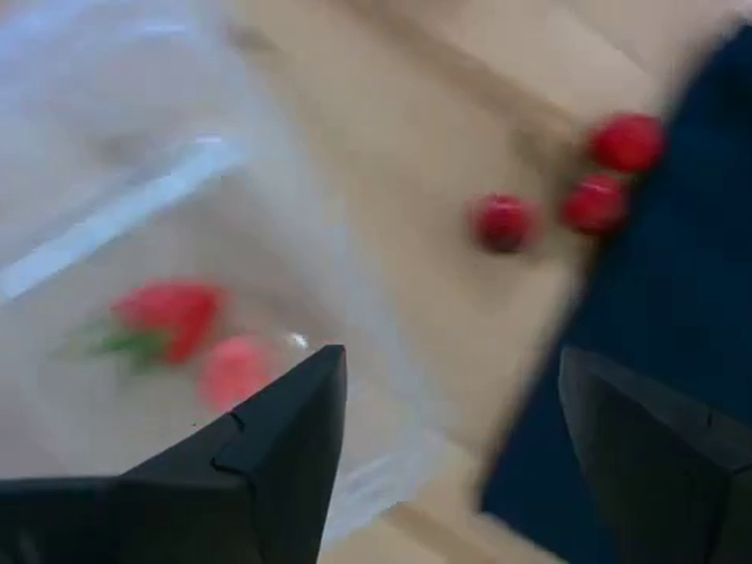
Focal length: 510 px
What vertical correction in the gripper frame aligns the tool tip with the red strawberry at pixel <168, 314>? 2.9 cm down
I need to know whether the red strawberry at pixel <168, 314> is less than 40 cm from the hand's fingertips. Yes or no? yes
